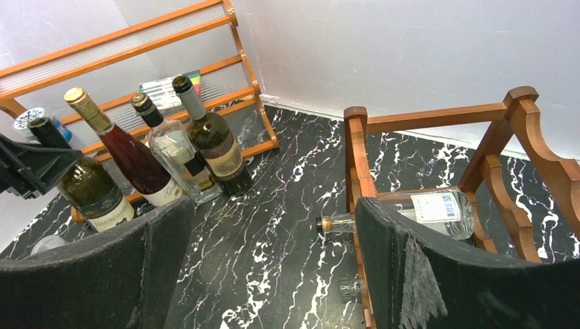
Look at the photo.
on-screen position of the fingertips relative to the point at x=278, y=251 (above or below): above
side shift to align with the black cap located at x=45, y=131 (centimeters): left: 34.0
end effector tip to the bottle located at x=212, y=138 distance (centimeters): 39.0
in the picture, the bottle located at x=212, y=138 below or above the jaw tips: above
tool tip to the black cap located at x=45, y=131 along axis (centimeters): 23.1
